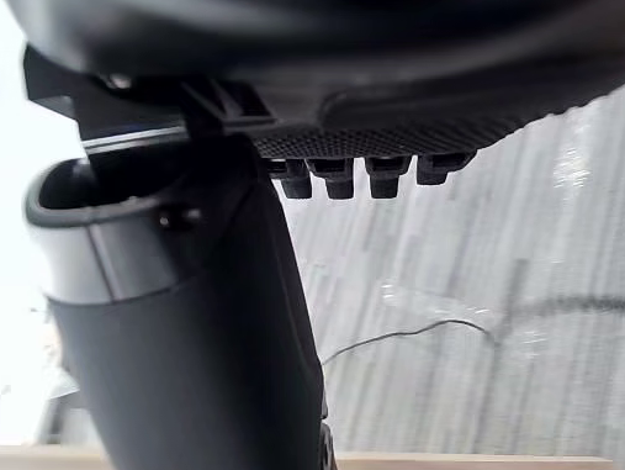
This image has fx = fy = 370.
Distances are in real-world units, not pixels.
[request] If I drew a straight line from the spot at <512, 172> to the spot at <381, 174>, how long would it be?
[reply] 86.1 cm
[request] If I drew a straight line from the spot at <380, 286> to the spot at <359, 311>, how long would it be?
[reply] 11.2 cm
[request] If I drew a straight line from the spot at <580, 195> to the spot at <402, 291>, how long would it be?
[reply] 48.7 cm
[request] Is the separation between the spot at <580, 195> and the camera under 110 cm? (Y/N)
[reply] Y
[request] is the spot at <381, 174> more distant from the lens than the spot at <359, 311>
(Y/N)
[reply] N
